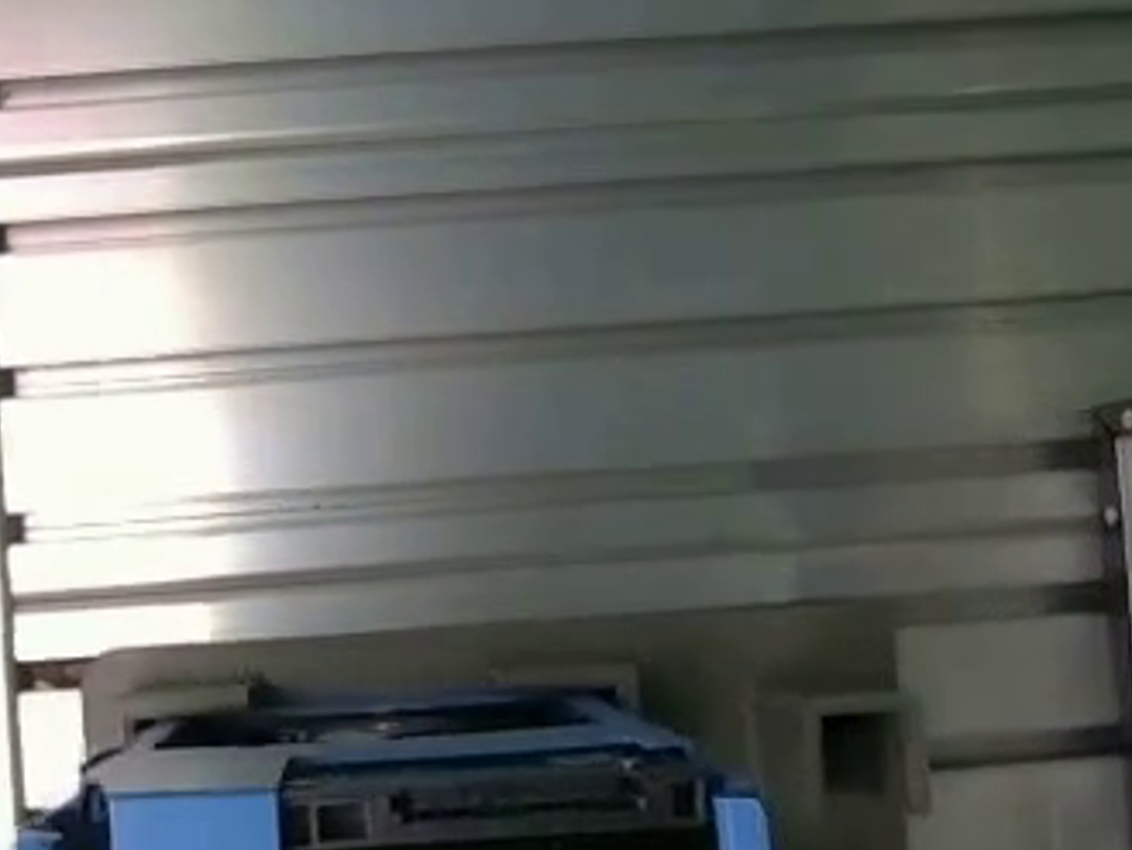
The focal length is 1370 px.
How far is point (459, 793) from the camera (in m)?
0.216
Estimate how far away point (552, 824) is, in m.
0.214
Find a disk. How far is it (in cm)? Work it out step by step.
Position in the image: (393, 824)
Opposite edges: (33, 828), (737, 784)
Size in the image = sqrt((737 - 33)**2 + (828 - 784)**2) = 705 px
Actual size ~ 11.2 cm
Distance = focal length * actual size / size in the image = 1370 * 11.2 / 705 = 21.8 cm
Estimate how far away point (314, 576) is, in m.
0.370
